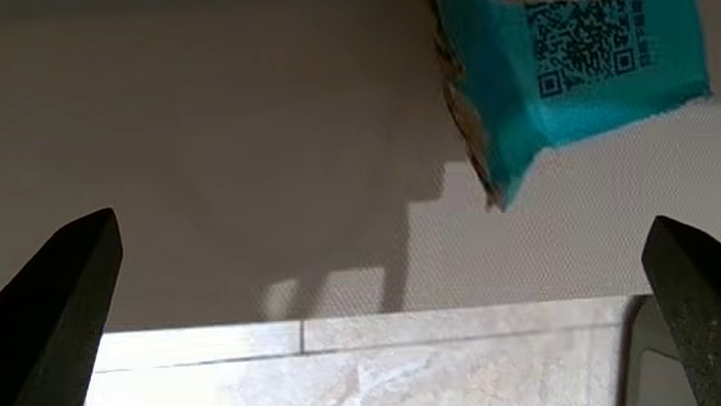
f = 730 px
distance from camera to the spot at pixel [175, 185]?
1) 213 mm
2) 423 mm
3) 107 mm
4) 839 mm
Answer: 1)
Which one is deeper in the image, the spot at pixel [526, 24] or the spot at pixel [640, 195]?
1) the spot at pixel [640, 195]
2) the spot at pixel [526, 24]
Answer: 1)
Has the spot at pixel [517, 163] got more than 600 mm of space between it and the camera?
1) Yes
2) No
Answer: 2)
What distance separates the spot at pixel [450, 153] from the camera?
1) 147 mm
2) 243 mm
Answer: 2)
